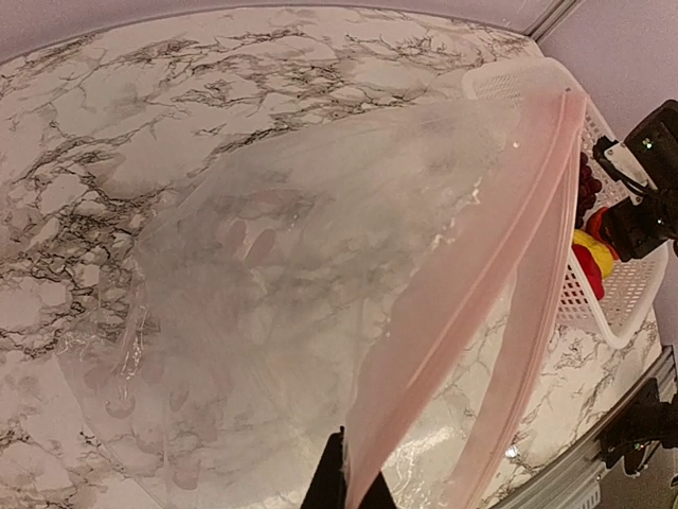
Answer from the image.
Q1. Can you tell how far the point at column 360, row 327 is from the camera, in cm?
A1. 33.5 centimetres.

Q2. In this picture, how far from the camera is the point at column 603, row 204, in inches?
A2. 17.6 inches.

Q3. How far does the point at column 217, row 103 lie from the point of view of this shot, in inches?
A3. 13.9 inches.

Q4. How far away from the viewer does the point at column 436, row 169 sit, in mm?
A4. 411 millimetres.

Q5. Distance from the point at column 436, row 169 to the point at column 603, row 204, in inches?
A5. 11.4 inches.

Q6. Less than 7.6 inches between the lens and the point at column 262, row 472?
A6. Nope.

